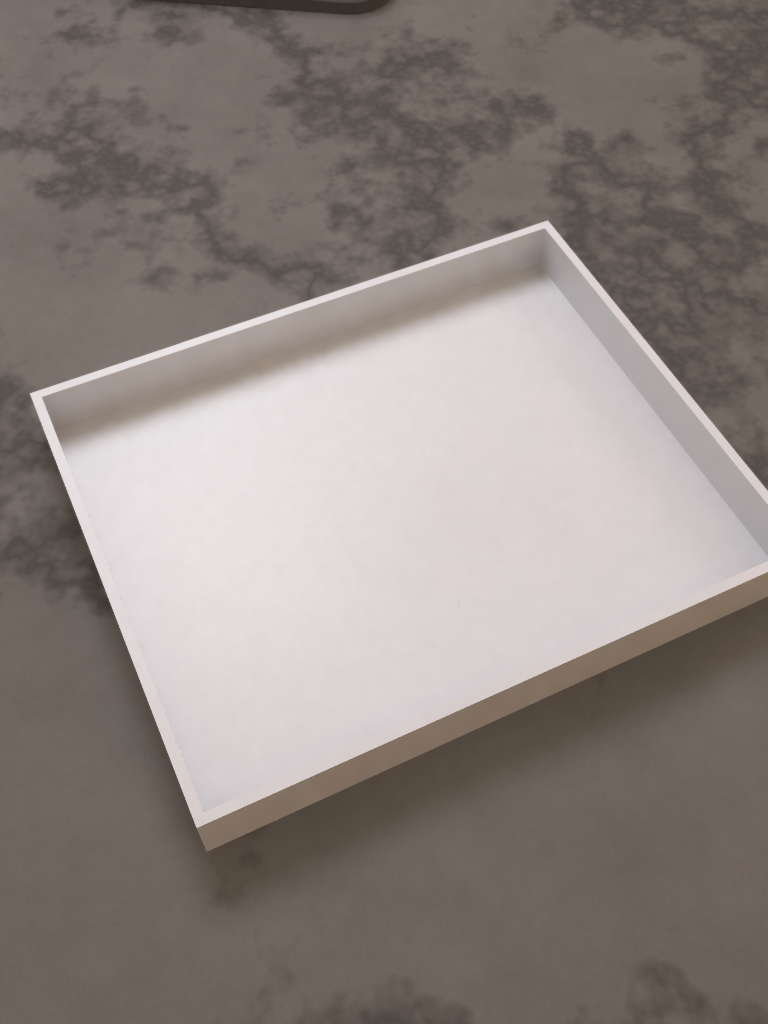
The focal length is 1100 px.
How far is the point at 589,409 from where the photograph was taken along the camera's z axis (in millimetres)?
434

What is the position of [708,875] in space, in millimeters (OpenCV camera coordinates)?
(99, 111, 336)

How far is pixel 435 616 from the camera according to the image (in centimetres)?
38.2

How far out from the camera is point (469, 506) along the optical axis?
408 millimetres

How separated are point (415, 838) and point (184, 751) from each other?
0.259 ft

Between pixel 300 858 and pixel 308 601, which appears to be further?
pixel 308 601

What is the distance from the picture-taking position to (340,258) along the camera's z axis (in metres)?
0.484

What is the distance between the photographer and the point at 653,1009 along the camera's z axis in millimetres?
315

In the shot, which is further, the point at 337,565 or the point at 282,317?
the point at 282,317

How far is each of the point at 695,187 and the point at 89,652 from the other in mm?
344

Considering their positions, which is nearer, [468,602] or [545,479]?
[468,602]

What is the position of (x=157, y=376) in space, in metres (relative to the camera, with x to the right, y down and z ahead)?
(-0.088, -0.053, 0.429)

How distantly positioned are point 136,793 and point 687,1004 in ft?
0.581

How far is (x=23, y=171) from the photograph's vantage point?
516 millimetres

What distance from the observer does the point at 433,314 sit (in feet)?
1.515

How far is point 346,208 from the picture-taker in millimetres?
503

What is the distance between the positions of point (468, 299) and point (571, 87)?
0.162m

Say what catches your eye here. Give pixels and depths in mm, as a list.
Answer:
- tray [396,518]: 405 mm
